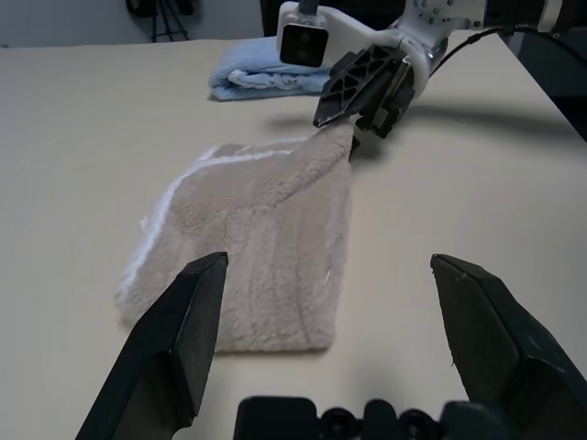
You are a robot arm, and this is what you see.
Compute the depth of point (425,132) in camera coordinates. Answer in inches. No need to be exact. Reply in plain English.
Relative to the camera, point (425,132) sits at a depth of 15 inches.
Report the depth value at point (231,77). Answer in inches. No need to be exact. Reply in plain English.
Point (231,77) sits 19 inches from the camera.
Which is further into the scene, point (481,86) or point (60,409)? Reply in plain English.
Between point (60,409) and point (481,86), the one that lies farther from the camera is point (481,86).
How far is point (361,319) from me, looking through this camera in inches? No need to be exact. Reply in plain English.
Point (361,319) is at a depth of 8 inches.
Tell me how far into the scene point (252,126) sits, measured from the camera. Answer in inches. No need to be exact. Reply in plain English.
From where the picture was taken, point (252,126) is about 17 inches away.
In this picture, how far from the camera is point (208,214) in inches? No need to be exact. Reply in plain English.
From the viewpoint of this photo, point (208,214) is 10 inches away.
